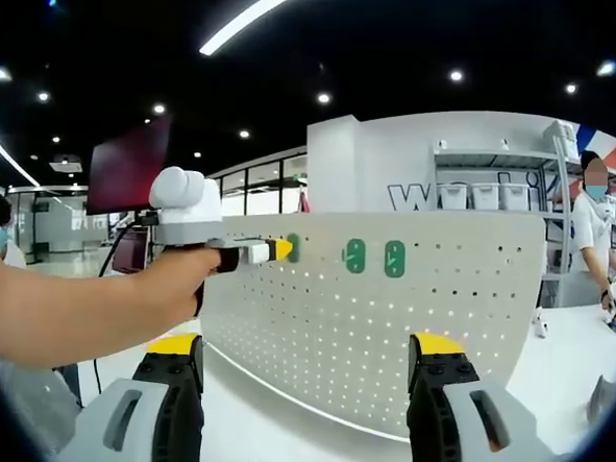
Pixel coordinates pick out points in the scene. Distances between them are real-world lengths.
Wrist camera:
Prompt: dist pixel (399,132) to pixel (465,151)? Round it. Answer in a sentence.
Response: The vector from pixel (399,132) to pixel (465,151) has a length of 1.1 m.

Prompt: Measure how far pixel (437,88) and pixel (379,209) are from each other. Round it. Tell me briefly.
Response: The distance of pixel (437,88) from pixel (379,209) is about 1.9 m.

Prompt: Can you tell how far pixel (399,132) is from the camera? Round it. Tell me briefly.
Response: The depth of pixel (399,132) is 2.4 m.

